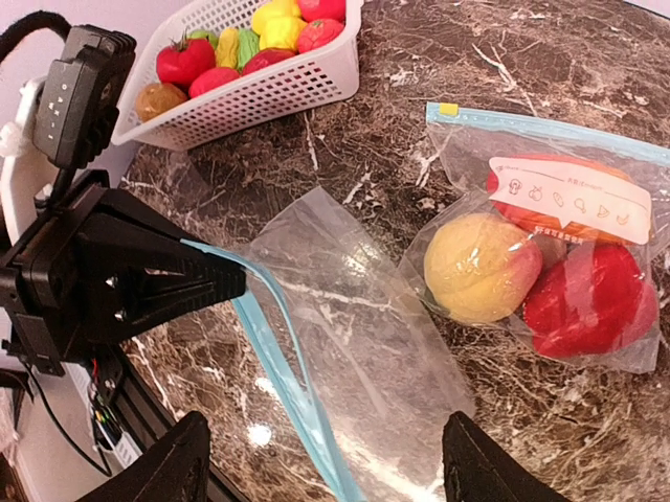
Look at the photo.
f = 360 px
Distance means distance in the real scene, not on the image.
**Report the point-to-point distance between the point at (604,43) and the point at (391,106). No need to be exact.**
27 centimetres

**Along the viewing direction, how far away is the point at (103,217)? No need to be exact.**
14 centimetres

**What's the depth of the point at (604,43) in this frame? No need to be exact.**
26 centimetres

**Which is more close to camera, the point at (95,311) or the point at (391,106)?**
the point at (95,311)

**How far are the point at (95,311) and the point at (242,279) from each other? No need to be exact.**
7 centimetres

